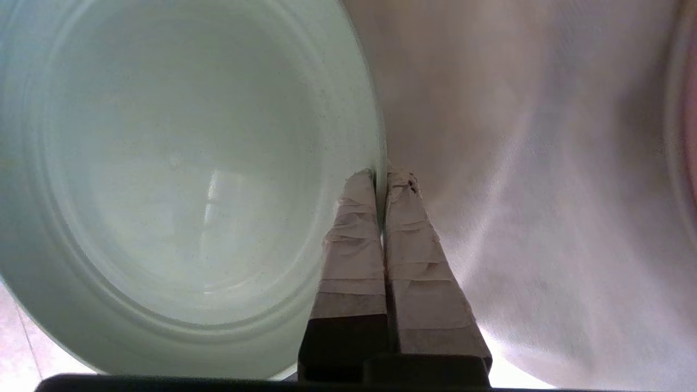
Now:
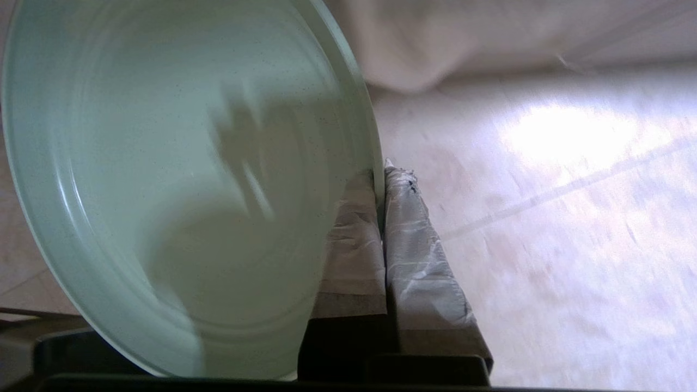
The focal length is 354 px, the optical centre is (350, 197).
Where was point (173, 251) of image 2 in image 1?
out of view
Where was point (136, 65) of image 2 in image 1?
out of view
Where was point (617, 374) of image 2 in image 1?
out of view
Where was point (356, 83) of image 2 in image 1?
moved
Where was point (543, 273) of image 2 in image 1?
out of view
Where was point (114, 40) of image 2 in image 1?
out of view
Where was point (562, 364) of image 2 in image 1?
out of view
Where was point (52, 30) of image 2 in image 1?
out of view
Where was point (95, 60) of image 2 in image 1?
out of view
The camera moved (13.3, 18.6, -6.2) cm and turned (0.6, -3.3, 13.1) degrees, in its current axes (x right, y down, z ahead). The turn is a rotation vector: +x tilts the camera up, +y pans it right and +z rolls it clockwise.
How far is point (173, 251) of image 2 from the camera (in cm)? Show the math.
In image 1: out of view, so can't triangulate
Depth by eye ≈ 19.2 cm
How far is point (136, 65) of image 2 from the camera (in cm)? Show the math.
In image 1: out of view, so can't triangulate
Depth by eye ≈ 16.3 cm
